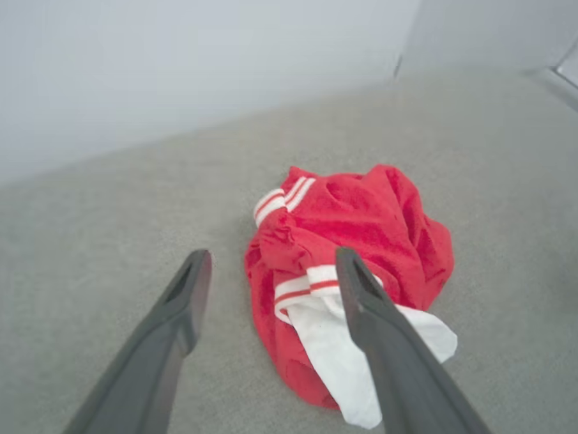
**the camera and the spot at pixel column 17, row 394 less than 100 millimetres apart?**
no

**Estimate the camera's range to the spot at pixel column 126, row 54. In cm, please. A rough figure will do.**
Around 41 centimetres.

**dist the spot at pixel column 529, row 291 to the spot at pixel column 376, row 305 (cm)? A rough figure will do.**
It's about 33 centimetres.

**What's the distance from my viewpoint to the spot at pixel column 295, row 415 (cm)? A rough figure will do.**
Somewhere near 24 centimetres.

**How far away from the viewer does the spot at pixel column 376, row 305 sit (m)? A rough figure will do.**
About 0.08 metres from the camera.

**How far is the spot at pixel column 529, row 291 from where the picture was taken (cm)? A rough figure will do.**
It's about 31 centimetres away.

